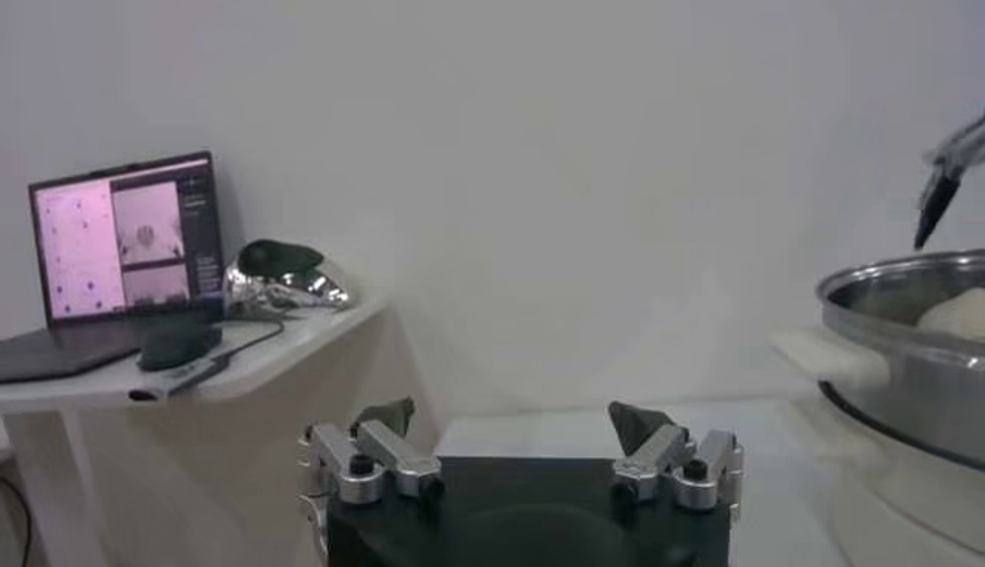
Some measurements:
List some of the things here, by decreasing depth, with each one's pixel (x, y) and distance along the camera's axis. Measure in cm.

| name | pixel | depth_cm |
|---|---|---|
| black laptop | [126, 253] | 82.5 |
| shiny silver object | [325, 285] | 74.3 |
| black computer mouse | [165, 348] | 53.4 |
| shiny silver object | [933, 396] | 28.3 |

